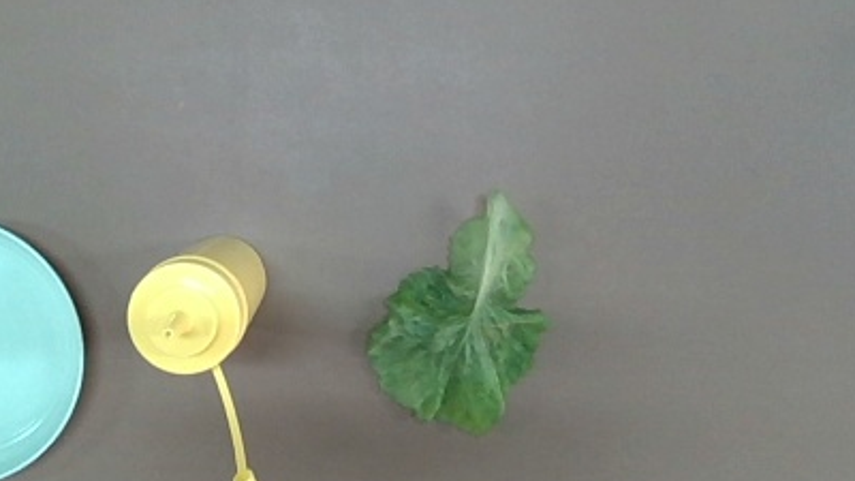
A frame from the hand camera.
Query: Which sideways nudge to the leaf is the risky one with the yellow squeeze bottle at column 195, row 304 nearby, right or left from the camera's view?
Result: Left
Query: Which of the leaf or the yellow squeeze bottle at column 195, row 304 could be slid left, as the camera sees it, without getting any closer to the other?
Result: The yellow squeeze bottle
